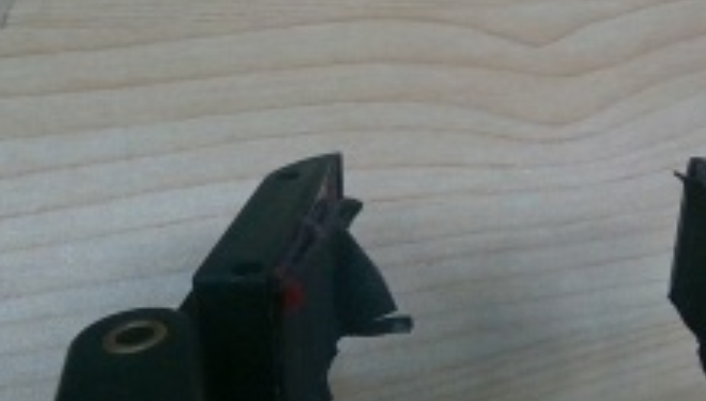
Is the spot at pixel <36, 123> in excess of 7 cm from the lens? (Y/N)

Y.

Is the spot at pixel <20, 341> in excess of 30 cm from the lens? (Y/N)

N.

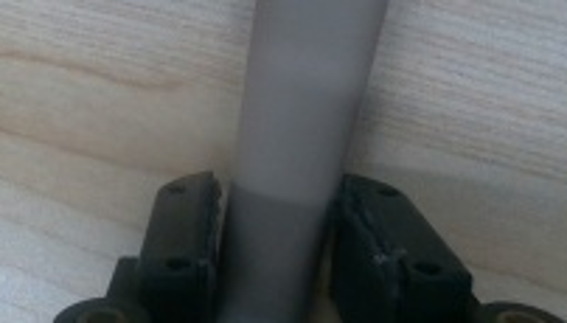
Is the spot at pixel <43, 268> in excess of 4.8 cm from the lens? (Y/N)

Y.

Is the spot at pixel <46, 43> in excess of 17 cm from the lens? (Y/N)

N.

